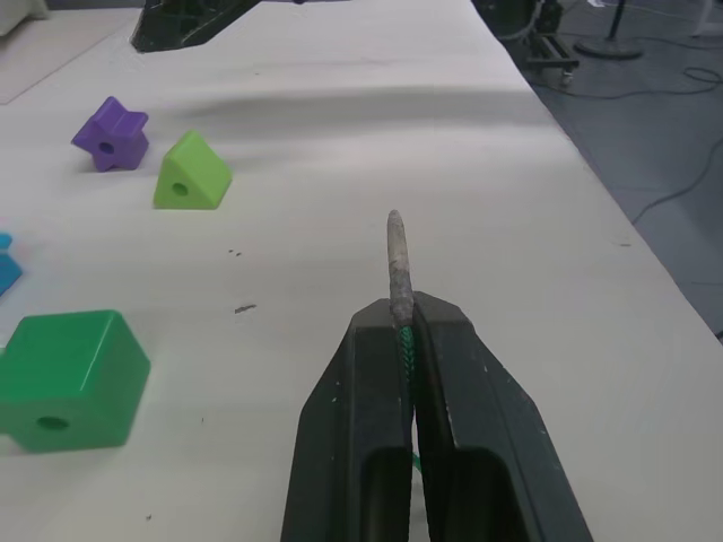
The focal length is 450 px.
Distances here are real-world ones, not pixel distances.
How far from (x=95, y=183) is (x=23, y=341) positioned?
14.9cm

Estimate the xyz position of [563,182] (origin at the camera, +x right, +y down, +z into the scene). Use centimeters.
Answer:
(10.3, -4.5, 22.6)

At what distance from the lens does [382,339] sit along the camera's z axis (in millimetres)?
75

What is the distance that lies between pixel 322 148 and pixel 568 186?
136 mm

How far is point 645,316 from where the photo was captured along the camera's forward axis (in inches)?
6.22

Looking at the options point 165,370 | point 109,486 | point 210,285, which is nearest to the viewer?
point 109,486

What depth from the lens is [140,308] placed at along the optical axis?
0.172m

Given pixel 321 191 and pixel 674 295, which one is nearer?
pixel 674 295

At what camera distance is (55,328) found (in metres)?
0.127

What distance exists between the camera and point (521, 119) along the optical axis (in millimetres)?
282

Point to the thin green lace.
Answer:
(403, 349)

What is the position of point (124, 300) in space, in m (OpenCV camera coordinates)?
(-0.094, 0.012, 0.176)

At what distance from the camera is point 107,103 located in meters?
0.243

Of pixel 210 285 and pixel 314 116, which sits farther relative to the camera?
pixel 314 116

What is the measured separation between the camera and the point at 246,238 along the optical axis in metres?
0.201

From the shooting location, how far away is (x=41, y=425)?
4.69 inches

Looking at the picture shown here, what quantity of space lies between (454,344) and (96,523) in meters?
0.108

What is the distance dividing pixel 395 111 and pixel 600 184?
138 millimetres
